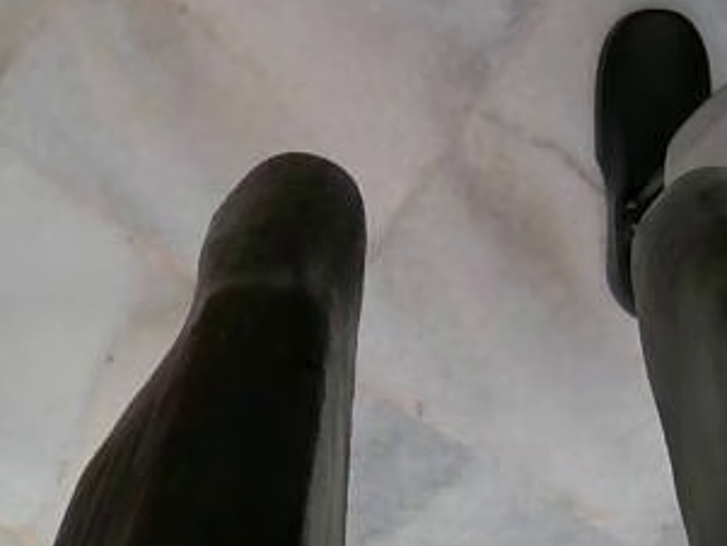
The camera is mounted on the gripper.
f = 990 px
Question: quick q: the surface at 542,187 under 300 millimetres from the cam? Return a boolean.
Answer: false

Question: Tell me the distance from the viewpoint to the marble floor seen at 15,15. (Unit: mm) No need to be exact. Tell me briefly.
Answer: Somewhere near 648 millimetres.

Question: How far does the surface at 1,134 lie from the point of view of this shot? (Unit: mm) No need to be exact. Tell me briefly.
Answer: 670 millimetres, roughly.

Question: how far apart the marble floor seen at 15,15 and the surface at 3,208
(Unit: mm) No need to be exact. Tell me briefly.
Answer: Estimated: 131 millimetres.

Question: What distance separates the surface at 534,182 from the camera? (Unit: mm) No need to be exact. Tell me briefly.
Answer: Approximately 628 millimetres.

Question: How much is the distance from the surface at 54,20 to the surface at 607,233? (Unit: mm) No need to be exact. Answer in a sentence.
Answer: The distance is about 388 millimetres.

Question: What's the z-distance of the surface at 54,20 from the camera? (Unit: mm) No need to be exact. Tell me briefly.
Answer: Approximately 646 millimetres.

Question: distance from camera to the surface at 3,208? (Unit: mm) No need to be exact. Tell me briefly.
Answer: Estimated at 684 millimetres.

